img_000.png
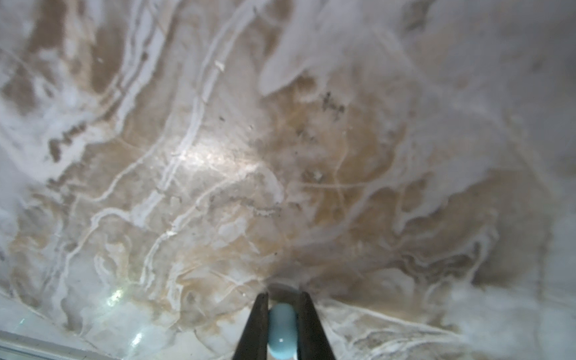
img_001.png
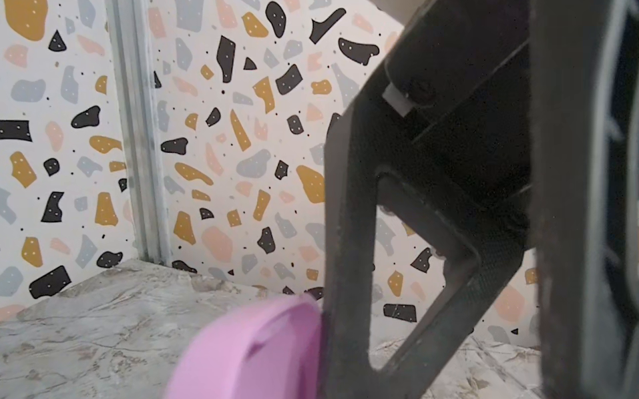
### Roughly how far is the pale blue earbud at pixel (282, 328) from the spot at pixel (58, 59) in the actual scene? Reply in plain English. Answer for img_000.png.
Just about 4.5in.

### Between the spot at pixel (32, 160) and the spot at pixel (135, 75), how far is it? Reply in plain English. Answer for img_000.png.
2.4in or so.

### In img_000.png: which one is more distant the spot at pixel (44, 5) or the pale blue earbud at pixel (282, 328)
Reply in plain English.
I'd go with the pale blue earbud at pixel (282, 328).

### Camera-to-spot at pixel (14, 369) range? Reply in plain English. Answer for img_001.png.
21.4in, roughly.

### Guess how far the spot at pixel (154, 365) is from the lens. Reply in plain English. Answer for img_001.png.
Around 21.6in.

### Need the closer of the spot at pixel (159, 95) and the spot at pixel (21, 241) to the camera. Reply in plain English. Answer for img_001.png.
Closer: the spot at pixel (21, 241)

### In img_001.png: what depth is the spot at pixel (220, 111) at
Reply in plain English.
I'd estimate 30.8in.

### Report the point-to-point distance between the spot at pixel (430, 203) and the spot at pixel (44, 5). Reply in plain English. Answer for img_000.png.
4.7in

